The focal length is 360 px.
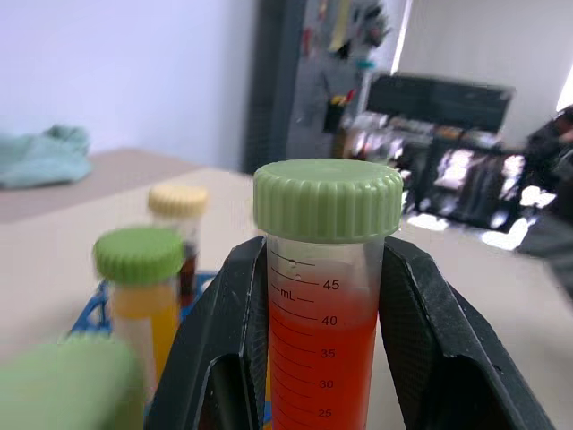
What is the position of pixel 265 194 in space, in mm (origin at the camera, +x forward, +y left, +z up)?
(75, 5, 5)

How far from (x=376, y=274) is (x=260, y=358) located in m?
0.03

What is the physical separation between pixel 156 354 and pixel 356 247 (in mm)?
127

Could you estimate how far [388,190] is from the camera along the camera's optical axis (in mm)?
72

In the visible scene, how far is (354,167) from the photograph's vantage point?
85 mm

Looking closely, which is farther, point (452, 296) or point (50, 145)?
point (50, 145)

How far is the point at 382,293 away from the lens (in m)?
0.09

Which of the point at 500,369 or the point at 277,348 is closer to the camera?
the point at 500,369

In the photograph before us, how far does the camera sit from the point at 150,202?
0.20 m

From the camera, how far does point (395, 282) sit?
7.7 centimetres

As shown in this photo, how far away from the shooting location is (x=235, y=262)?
0.261 feet

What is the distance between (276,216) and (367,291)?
27 mm

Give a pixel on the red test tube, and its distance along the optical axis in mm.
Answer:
(318, 357), 82 mm

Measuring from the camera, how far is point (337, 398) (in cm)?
8.6

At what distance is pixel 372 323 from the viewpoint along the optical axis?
0.280 feet

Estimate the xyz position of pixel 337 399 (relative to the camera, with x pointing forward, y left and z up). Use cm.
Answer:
(8.6, -1.2, -4.5)
